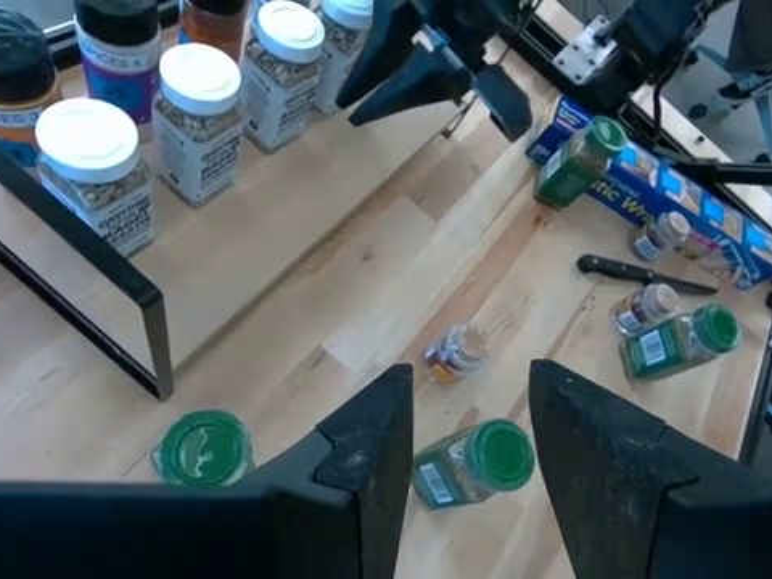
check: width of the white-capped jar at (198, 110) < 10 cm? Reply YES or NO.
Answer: YES
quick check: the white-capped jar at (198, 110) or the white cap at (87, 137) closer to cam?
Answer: The white cap
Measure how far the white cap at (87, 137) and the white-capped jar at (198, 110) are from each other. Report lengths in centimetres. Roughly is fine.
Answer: 6 cm
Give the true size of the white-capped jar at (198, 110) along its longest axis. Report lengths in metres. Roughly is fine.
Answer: 0.11 m
